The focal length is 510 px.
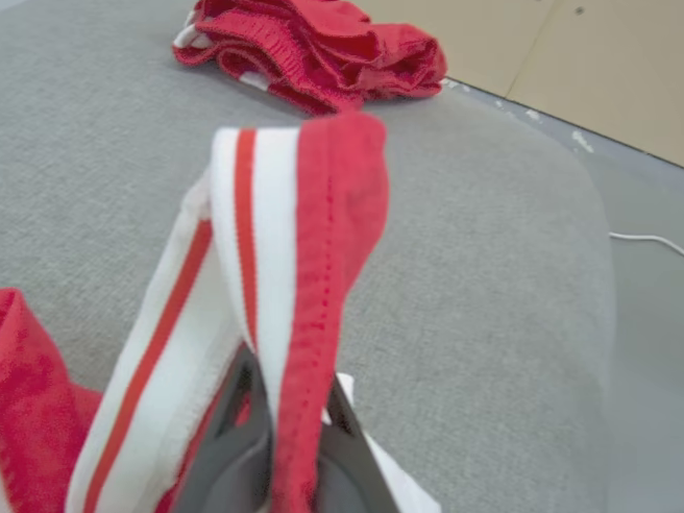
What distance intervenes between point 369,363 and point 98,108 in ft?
0.772

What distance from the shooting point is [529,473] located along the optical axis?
228mm

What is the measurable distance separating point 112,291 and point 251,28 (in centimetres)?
20.5

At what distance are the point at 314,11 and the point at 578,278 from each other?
9.23 inches

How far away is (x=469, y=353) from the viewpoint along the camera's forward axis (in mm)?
267

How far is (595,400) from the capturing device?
0.275m

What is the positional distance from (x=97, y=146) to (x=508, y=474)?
0.888 ft

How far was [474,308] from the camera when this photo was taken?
291mm

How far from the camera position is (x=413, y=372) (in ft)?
0.806

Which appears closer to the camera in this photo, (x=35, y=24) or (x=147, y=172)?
(x=147, y=172)

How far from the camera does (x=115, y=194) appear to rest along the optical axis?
0.258 meters

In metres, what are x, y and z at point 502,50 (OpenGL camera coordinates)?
(0.377, 0.496, -1.328)

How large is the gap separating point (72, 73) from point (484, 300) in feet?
1.014

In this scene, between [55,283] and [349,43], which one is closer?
[55,283]

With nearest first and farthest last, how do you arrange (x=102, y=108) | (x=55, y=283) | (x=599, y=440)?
(x=55, y=283) → (x=599, y=440) → (x=102, y=108)

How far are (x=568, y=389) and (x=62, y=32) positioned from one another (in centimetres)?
42.4

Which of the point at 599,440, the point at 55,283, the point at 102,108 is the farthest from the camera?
the point at 102,108

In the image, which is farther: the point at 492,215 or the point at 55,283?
the point at 492,215

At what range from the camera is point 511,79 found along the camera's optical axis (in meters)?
1.354

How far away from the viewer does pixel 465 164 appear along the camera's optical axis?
1.251 feet

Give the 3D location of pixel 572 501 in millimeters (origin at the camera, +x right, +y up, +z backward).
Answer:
(97, -104, -227)

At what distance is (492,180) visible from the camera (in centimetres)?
37.6

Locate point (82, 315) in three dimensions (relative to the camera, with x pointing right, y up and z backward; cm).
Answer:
(-10.6, -2.4, -19.7)
